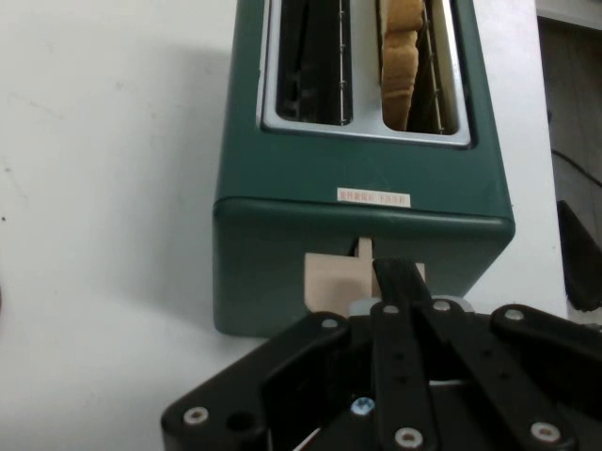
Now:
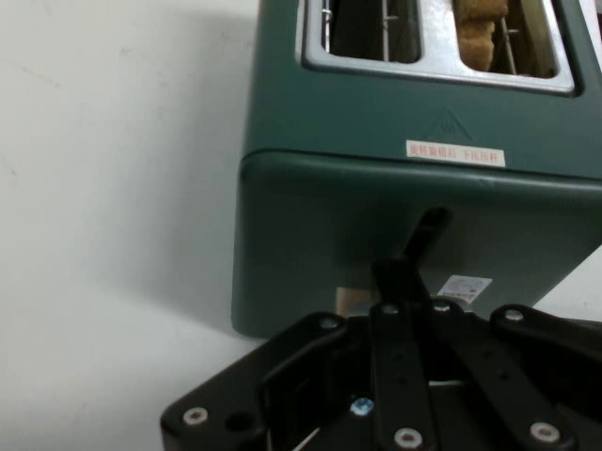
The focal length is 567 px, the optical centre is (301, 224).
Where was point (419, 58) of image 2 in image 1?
[351, 121]
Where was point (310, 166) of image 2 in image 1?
[265, 209]
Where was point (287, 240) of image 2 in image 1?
[252, 260]
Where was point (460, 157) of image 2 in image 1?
[377, 200]
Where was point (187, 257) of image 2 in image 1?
[176, 268]
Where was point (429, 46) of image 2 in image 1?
[359, 111]
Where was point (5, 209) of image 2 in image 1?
[18, 228]
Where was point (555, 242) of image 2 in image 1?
[456, 260]
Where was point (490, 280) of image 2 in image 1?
hidden
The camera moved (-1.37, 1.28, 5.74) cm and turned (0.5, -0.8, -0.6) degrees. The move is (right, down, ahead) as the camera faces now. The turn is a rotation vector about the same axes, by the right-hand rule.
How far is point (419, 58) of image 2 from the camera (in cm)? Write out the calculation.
Match in image 1: (351, 121)
Lens distortion: small
Without the rotation = (351, 121) rotated by (-0.5, 0.8, 0.6) degrees = (360, 127)
Shift in y = 127 − 58 = 69 px
Pixels from centre = 127 − 224 = -97 px
Depth = (focal length × move down − pixels from centre × move ahead) ÷ shift = (567 × 1.28 − (-97) × 5.74) ÷ 69 = (725.76 − (-556.78)) ÷ 69 = 1282.54 ÷ 69 = 18.6 cm
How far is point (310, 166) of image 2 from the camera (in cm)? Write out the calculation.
Match in image 1: (265, 209)
Lens distortion: small
Without the rotation = (265, 209) rotated by (-0.5, 0.8, 0.6) degrees = (273, 214)
Shift in y = 214 − 166 = 48 px
Pixels from centre = 214 − 224 = -10 px
Depth = (focal length × move down − pixels from centre × move ahead) ÷ shift = (567 × 1.28 − (-10) × 5.74) ÷ 48 = (725.76 − (-57.4)) ÷ 48 = 783.16 ÷ 48 = 16.3 cm
